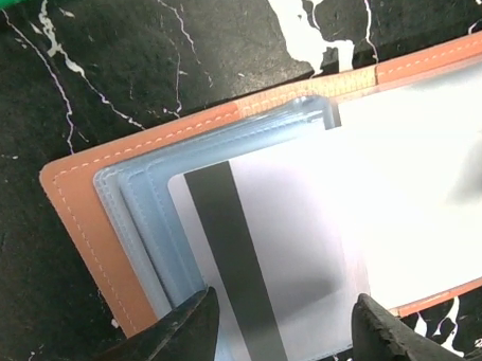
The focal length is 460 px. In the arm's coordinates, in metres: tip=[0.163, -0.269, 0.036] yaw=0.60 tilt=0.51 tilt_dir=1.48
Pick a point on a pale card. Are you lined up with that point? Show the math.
Pale card: pixel (292, 251)
Spot straight below the gripper: (271, 283)
Offset right in the image ≈ 0.007 m
Offset up in the image ≈ 0.011 m
Image right, in the arm's axes = (cos(yaw), sin(yaw)) = (cos(0.60), sin(0.60)) = (0.825, 0.565)
Image up, in the arm's axes = (-sin(yaw), cos(yaw)) = (-0.565, 0.825)
Move = offset right × image right + offset up × image up = 0.007 × (0.825, 0.565) + 0.011 × (-0.565, 0.825) = (0.000, 0.013) m
Target = tip + move = (0.163, -0.269) + (0.000, 0.013) = (0.163, -0.256) m
Length of the move = √(0.000² + 0.013²) = 0.013 m
Lined up (within 0.02 m)? 0.013 < 0.02, so yes
